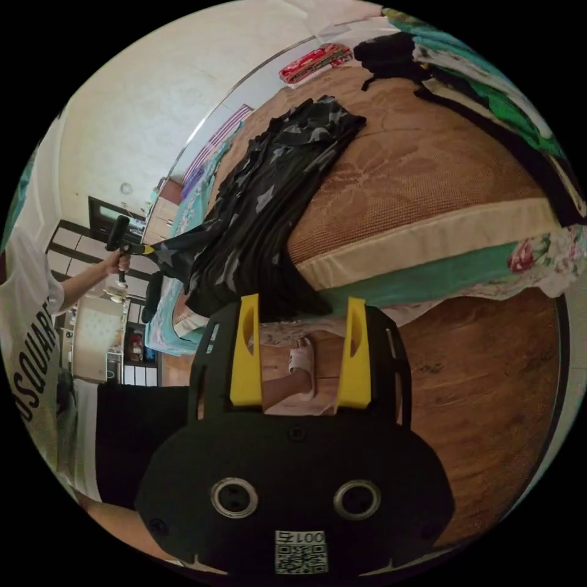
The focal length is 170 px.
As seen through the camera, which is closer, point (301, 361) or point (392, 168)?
point (392, 168)

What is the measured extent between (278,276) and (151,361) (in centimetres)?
493.2

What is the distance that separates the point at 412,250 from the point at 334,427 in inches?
8.10

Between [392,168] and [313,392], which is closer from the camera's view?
[392,168]

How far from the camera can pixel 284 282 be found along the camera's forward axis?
27.2 centimetres

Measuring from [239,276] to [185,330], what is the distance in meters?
0.41

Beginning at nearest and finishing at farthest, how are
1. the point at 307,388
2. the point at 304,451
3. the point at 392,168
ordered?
1. the point at 304,451
2. the point at 392,168
3. the point at 307,388

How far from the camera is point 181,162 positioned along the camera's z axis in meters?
1.81

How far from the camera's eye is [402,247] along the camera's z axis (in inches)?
6.96

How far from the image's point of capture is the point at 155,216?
7.013ft

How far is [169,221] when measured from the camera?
2.33 metres

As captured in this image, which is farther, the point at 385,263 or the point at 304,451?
the point at 385,263

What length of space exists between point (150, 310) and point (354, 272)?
145.2 centimetres

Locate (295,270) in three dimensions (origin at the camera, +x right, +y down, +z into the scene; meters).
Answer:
(-0.001, -0.044, 0.255)

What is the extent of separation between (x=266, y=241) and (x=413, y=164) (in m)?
0.26

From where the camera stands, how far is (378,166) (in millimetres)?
200

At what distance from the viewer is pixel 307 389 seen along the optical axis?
96.4 centimetres

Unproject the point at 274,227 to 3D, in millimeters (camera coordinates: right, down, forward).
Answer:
(-36, -126, 280)

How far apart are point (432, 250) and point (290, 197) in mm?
246

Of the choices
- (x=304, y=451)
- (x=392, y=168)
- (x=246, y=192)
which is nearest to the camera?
(x=304, y=451)

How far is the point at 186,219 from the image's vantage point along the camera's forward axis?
3.374 ft

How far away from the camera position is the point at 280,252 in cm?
25.7

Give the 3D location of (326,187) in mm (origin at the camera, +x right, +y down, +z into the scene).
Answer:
(52, -192, 255)
